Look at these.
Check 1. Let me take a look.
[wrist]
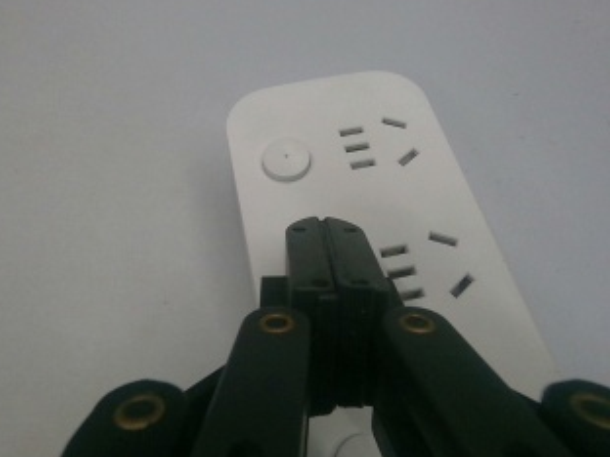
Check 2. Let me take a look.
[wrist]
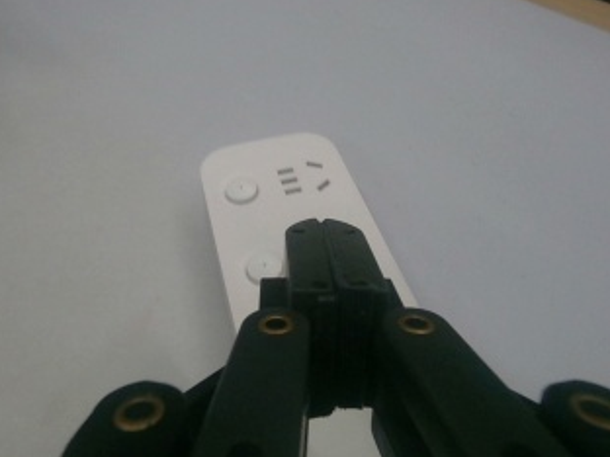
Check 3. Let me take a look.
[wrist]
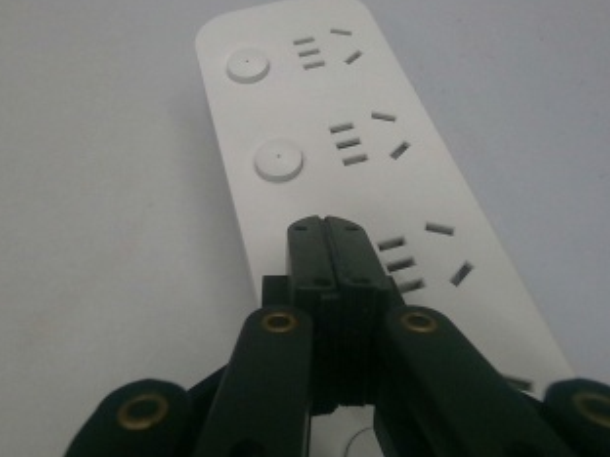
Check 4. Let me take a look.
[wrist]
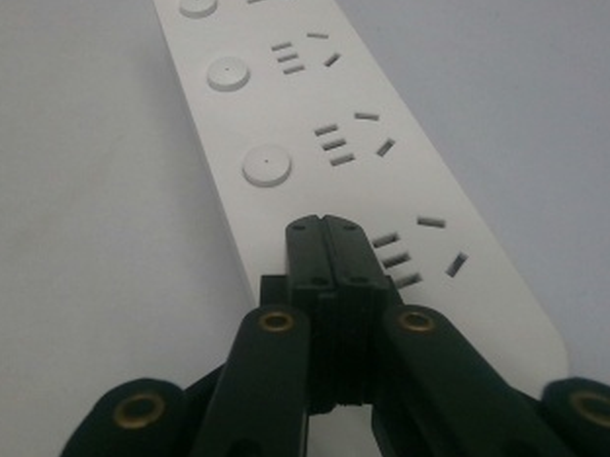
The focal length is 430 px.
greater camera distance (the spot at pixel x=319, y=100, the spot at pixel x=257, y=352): spot at pixel x=319, y=100
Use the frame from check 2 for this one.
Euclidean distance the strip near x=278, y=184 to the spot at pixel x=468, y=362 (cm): 14.1
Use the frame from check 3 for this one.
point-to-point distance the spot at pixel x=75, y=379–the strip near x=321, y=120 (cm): 11.2
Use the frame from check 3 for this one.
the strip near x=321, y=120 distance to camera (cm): 13.6
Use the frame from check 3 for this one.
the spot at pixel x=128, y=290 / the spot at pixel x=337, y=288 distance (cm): 9.5
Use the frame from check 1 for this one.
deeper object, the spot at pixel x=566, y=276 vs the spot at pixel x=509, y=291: spot at pixel x=566, y=276
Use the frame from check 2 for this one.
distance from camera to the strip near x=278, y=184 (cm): 19.4
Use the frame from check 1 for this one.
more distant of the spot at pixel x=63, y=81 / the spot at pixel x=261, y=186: spot at pixel x=63, y=81
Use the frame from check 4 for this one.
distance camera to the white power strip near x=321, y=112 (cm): 13.8
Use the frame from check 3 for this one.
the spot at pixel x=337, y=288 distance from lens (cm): 7.4
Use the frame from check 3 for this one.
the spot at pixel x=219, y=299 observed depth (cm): 14.1
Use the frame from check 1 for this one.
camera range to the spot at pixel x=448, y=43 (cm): 20.4
